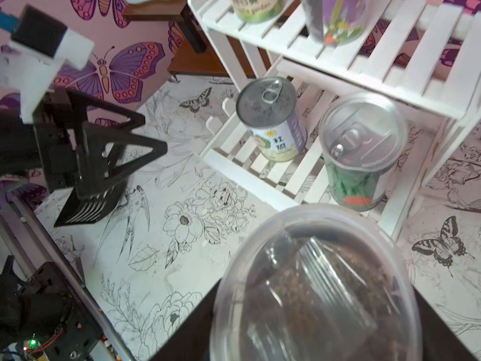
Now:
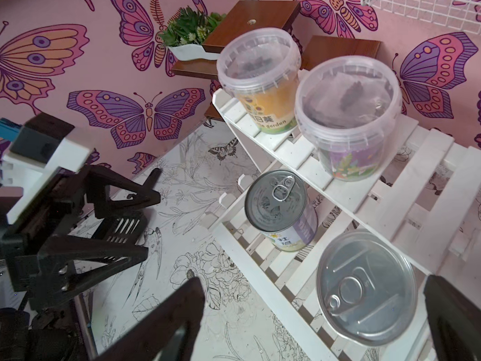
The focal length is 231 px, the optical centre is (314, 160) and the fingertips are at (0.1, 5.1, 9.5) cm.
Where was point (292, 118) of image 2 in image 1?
out of view
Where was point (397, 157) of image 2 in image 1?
[378, 24]
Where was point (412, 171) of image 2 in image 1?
[394, 30]
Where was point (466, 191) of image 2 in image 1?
[440, 34]
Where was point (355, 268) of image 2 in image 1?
[351, 123]
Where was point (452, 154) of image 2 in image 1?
[426, 12]
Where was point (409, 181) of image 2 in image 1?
[392, 36]
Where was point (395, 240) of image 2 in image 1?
[385, 79]
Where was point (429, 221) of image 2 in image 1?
[413, 59]
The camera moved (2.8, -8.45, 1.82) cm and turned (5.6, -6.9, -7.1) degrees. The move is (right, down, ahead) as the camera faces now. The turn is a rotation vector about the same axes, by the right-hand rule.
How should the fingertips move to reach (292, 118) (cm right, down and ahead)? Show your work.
In image 1: out of view, so can't triangulate
Estimated depth ≈ 22.0 cm
Right of the camera ≈ -2.1 cm
Down from the camera ≈ -3.7 cm
From the fingertips = (right, down, depth) - fingertips = (-2.1, -3.7, 22.0) - (0.1, 5.1, 9.5) = (-2.2, -8.8, 12.5) cm
Between the fingers? no
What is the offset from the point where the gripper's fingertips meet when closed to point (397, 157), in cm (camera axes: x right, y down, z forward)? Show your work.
In image 1: (378, 24)
Lens distortion: small, but non-square pixels can throw off triangulation
Estimated depth ≈ 20.7 cm
Right of the camera = (x - centre x) · depth / focal length = (397 - 314) · 20.7 / 231 = 7.4 cm
Down from the camera = (y - centre y) · depth / focal length = (157 - 160) · 20.7 / 231 = -0.3 cm
From the fingertips = (right, down, depth) - fingertips = (7.4, -0.3, 20.7) - (0.1, 5.1, 9.5) = (7.3, -5.4, 11.2) cm
Between the fingers? no
